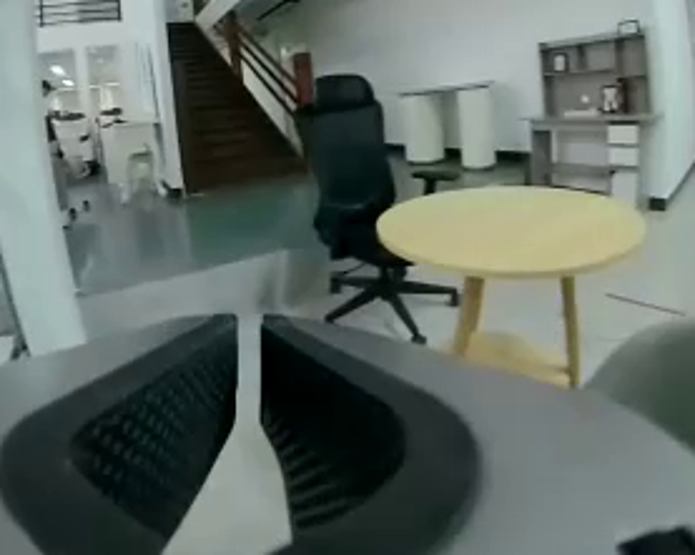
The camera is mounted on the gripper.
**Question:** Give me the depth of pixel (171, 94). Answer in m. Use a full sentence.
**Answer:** The distance from the camera to pixel (171, 94) comes out to 2.80 m.

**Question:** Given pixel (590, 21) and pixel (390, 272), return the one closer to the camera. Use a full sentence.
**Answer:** Between pixel (390, 272) and pixel (590, 21), the nearer to the camera turns out to be pixel (390, 272).

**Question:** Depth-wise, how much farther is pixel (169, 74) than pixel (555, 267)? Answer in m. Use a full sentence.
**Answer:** Pixel (169, 74) sits deeper in the scene than pixel (555, 267), by 2.09 m.

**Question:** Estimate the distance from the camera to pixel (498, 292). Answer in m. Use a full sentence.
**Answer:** The camera sees pixel (498, 292) at a depth of 1.98 m.

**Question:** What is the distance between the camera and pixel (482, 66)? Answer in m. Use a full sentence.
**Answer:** Pixel (482, 66) has a depth from the camera of 3.20 m.

